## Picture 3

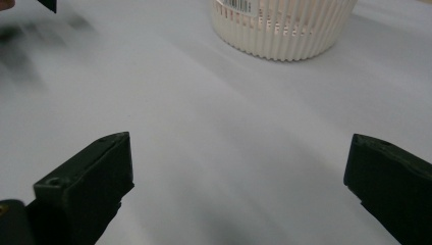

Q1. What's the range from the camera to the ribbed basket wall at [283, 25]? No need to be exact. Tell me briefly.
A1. Maybe 8 inches.

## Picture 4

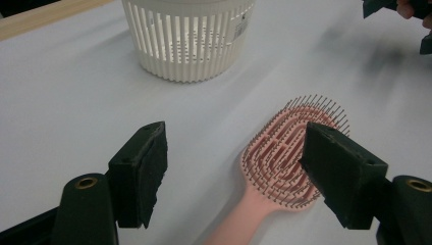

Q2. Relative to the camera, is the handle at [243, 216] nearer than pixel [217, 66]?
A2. Yep

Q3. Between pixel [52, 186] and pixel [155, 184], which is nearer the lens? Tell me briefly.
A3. Pixel [155, 184], I think.

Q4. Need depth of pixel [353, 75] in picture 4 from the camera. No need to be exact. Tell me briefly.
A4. It's 12 inches away.

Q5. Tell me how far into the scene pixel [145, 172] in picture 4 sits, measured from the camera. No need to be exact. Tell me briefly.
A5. Approximately 3 inches.

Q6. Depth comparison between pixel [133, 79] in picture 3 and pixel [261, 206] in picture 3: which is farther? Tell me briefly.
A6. Pixel [133, 79] in picture 3 is farther.

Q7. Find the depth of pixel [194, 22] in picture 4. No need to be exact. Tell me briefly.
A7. I'd say 8 inches.

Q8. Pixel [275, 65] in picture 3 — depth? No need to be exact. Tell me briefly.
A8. Looks like 9 inches.

